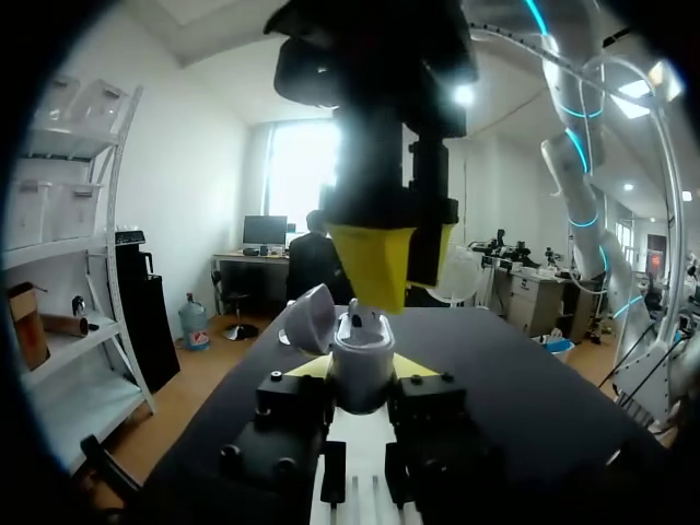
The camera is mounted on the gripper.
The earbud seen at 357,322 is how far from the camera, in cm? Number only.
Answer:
9.4
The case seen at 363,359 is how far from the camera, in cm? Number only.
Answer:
8.3
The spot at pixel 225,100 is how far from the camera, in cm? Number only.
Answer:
175.2
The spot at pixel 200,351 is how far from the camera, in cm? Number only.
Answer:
149.6
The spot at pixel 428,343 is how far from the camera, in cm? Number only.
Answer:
48.1
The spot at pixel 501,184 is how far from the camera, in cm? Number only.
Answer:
254.2
